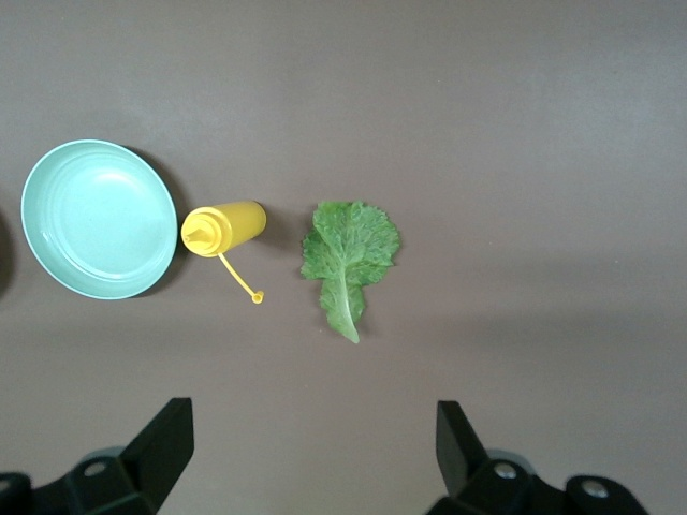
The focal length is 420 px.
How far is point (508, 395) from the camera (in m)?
0.552
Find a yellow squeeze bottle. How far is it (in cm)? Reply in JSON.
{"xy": [213, 230], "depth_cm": 37.5}
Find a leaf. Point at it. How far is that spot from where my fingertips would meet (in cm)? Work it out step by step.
Where the fingertips would meet: pixel (318, 410), depth: about 16.4 cm
Leaf: pixel (351, 244), depth: about 50.4 cm
Ahead = object depth - fingertip depth = 50.4 - 16.4 = 34.0 cm
Right of the fingertips: about 1.7 cm
Down from the fingertips: about -7.8 cm
Straight-line distance = sqrt(ahead^2 + right^2 + down^2) = sqrt(34.0^2 + 1.7^2 + (-7.8)^2) = 34.9 cm
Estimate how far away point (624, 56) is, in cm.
46.1
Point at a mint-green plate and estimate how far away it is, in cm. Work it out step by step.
Pixel: (99, 217)
Edge pixels: (40, 160), (158, 278)
Apparent size = sqrt((158 - 40)^2 + (278 - 160)^2) = 167 px
Actual size: about 19.8 cm
Depth = focal length * actual size / apparent size = 420 * 19.8 / 167 = 49.8 cm
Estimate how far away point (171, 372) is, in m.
0.575
